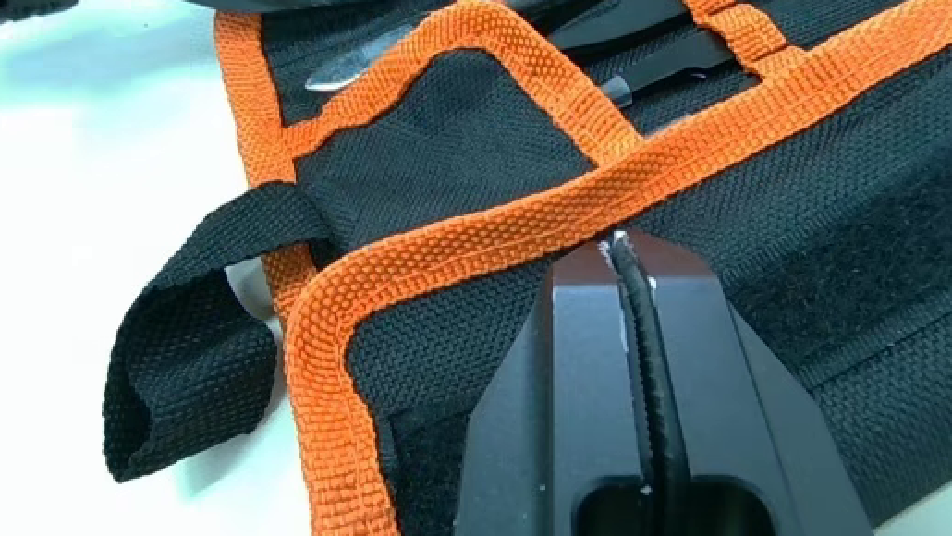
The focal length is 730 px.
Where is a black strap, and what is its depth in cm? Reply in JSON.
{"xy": [183, 357], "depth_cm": 11.0}
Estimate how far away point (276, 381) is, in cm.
11.4
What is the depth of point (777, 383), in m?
0.067
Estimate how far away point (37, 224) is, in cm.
14.8
